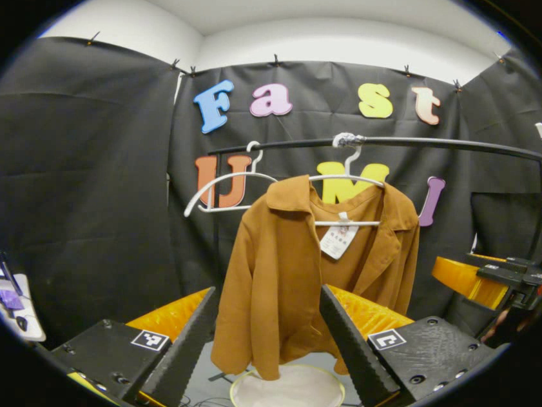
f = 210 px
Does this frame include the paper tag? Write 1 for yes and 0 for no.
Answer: 1
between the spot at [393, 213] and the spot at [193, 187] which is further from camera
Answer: the spot at [193, 187]
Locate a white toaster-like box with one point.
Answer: can't see any white toaster-like box
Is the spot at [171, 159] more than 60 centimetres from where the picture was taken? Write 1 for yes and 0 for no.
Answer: 1
